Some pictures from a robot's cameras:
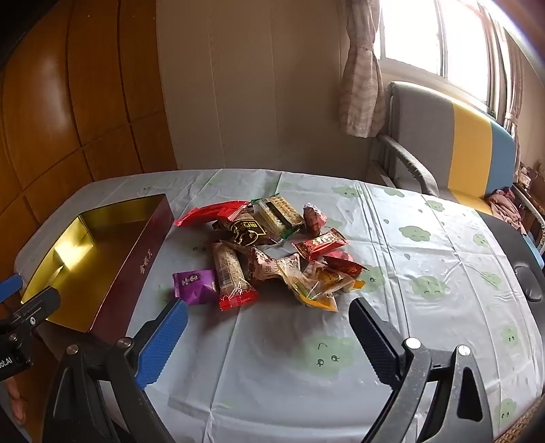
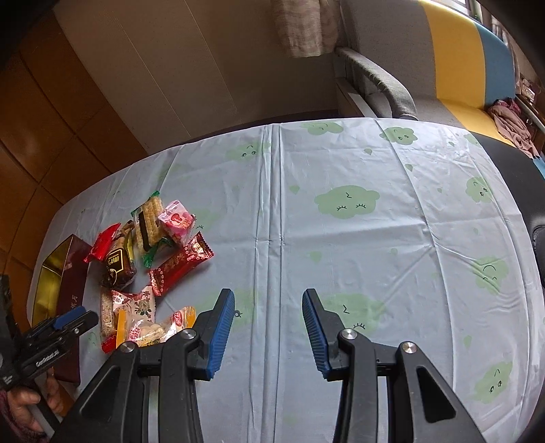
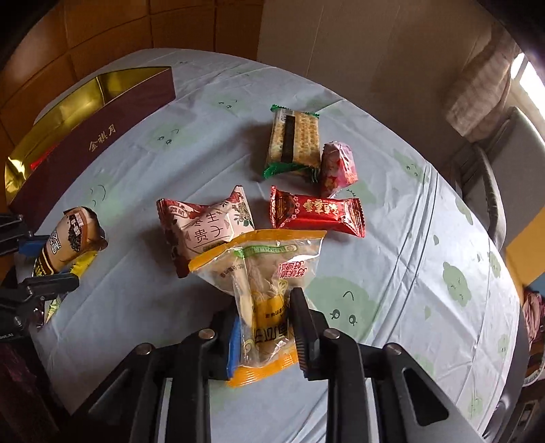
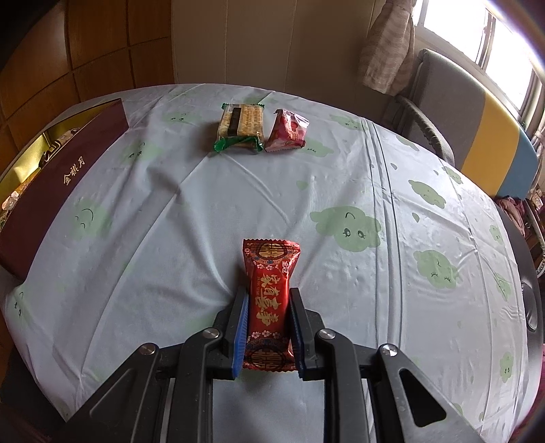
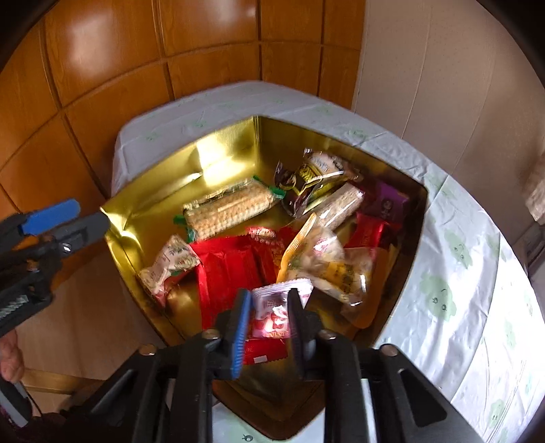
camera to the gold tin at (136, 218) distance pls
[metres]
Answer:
0.229 m
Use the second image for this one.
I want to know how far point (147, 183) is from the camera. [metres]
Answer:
0.335 m
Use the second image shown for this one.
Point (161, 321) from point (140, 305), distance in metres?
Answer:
0.029 m
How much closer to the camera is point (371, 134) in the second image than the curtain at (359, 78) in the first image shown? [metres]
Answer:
0.467 m
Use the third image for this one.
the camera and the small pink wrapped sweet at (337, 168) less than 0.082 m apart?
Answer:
No
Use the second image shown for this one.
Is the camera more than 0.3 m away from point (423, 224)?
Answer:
No
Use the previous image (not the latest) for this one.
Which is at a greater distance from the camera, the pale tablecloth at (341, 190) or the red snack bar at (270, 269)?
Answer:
The pale tablecloth
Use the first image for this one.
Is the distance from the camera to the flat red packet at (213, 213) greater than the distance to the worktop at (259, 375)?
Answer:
Yes
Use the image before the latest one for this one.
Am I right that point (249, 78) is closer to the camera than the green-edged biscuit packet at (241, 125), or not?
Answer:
No
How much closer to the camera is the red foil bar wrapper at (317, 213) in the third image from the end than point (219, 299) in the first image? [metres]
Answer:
0.058 m
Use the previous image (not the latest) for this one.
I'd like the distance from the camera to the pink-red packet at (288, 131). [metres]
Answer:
0.195 m
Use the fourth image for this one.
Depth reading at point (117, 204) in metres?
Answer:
0.152 m
